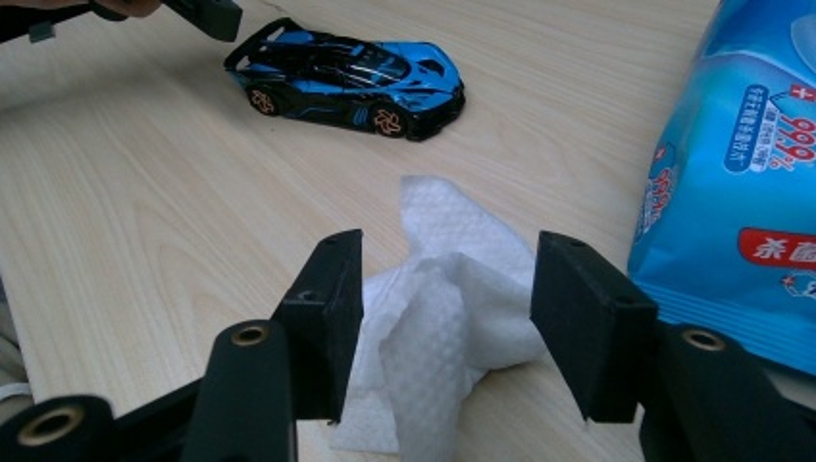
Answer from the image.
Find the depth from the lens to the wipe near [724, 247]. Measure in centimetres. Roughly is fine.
12 cm
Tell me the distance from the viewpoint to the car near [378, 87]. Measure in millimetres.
240 mm
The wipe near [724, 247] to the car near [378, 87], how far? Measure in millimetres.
183 mm
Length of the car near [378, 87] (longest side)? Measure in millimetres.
155 mm
